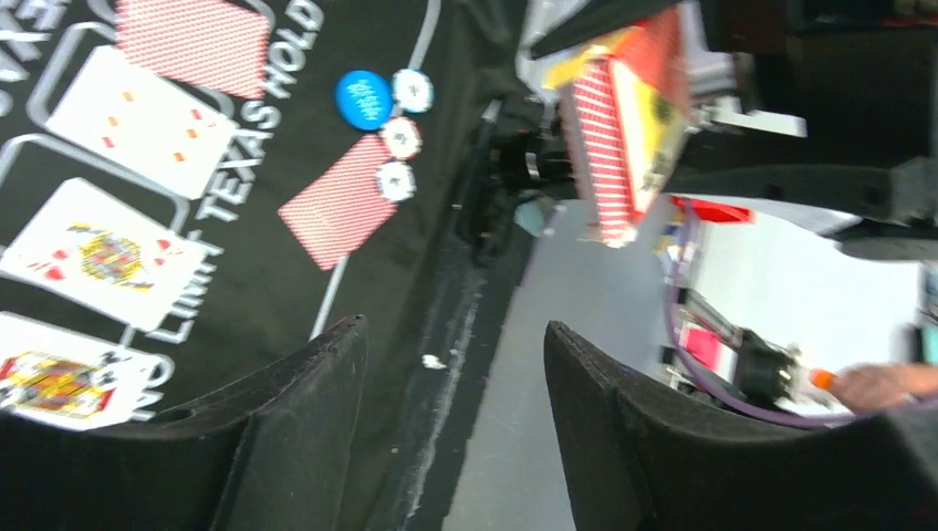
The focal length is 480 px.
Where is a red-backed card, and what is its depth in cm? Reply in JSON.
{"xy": [336, 212], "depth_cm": 40.5}
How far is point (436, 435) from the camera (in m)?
0.487
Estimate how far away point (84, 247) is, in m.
0.294
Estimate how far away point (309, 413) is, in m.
0.092
